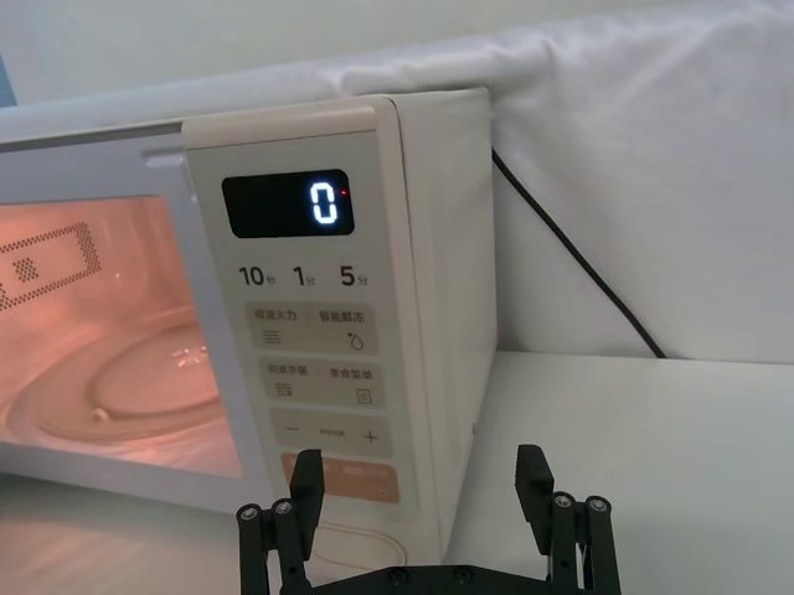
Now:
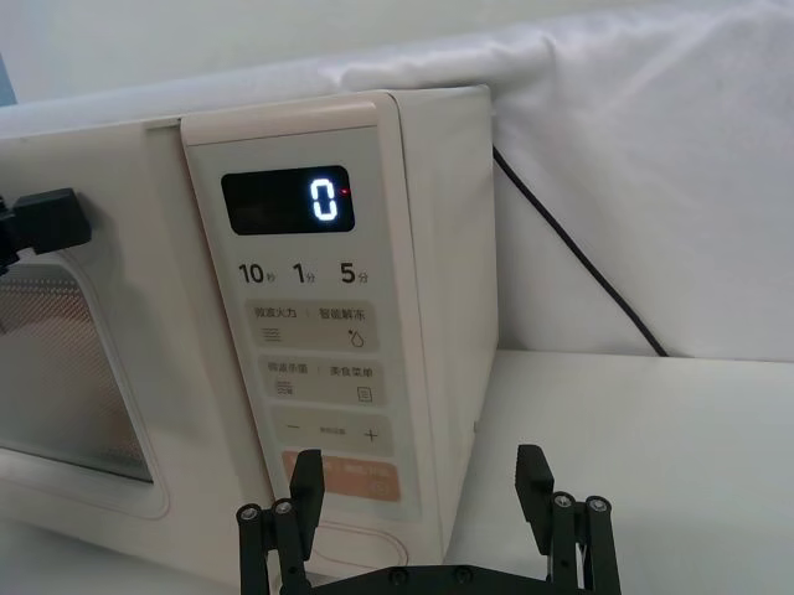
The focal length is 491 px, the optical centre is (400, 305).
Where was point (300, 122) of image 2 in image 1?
[300, 126]
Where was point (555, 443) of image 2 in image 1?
[555, 443]
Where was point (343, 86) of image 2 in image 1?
[343, 89]
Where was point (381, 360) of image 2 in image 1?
[380, 362]
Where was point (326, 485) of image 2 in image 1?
[326, 486]
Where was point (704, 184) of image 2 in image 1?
[702, 186]
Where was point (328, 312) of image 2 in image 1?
[327, 315]
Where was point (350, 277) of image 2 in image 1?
[350, 280]
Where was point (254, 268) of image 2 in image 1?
[255, 270]
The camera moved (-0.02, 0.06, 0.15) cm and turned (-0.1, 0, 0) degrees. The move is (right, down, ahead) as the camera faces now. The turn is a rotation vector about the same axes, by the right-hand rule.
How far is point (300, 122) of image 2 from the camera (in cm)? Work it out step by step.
Same point in image 1: (300, 126)
Lens distortion: small
Without the rotation = (300, 126) rotated by (0.1, 0, 0) degrees = (300, 125)
Parallax in y = 125 − 122 = 3 px, too small to triangulate
Depth by eye ≈ 16.8 cm
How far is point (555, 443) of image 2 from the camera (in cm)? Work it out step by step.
Same point in image 1: (555, 443)
Lens distortion: small
Without the rotation = (555, 443) rotated by (0.1, 0, 0) degrees = (555, 442)
Parallax in y = 442 − 443 = -1 px, too small to triangulate
Depth by eye ≈ 36.9 cm
